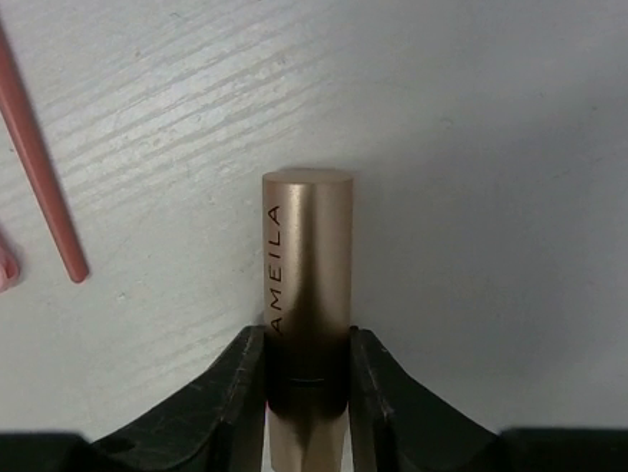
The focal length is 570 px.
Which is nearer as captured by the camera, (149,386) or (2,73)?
(2,73)

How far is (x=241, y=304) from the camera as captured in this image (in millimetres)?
149

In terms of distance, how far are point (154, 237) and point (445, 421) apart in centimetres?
9.1

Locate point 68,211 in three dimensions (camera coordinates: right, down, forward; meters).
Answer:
(-0.063, -0.006, 0.145)

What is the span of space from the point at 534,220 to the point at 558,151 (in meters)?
0.017

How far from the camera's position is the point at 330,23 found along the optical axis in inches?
5.11

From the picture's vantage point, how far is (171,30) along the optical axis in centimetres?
13.2

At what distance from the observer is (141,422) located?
83 millimetres

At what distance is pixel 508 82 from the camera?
131 millimetres

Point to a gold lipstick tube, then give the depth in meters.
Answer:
[310,279], 0.125 meters

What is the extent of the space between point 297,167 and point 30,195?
0.227 ft

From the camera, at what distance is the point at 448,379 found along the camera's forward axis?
15.1 cm

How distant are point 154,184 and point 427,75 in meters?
0.071

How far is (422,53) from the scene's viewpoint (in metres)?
0.131

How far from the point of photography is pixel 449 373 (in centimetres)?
15.1

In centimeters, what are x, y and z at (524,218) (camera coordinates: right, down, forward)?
(5.1, -0.4, 13.9)

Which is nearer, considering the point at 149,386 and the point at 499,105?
the point at 499,105
